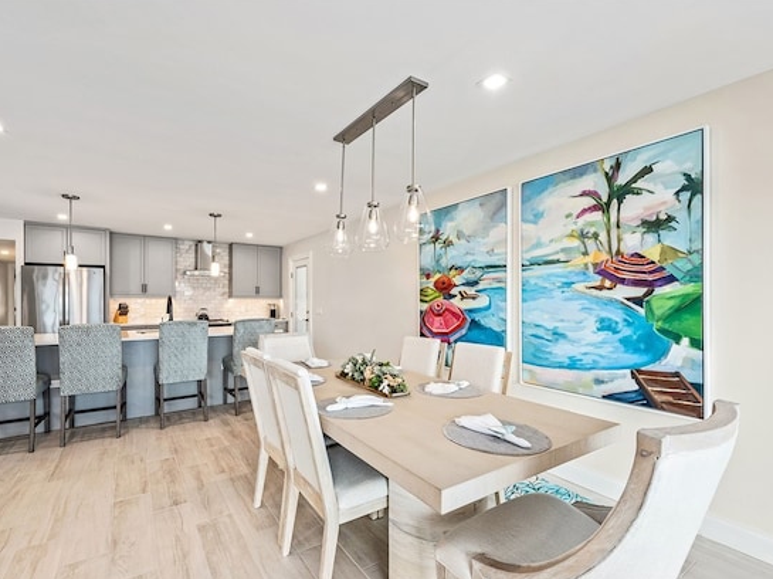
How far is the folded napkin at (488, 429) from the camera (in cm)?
146.4
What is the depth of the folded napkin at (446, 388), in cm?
214.4
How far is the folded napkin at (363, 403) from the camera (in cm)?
181.7
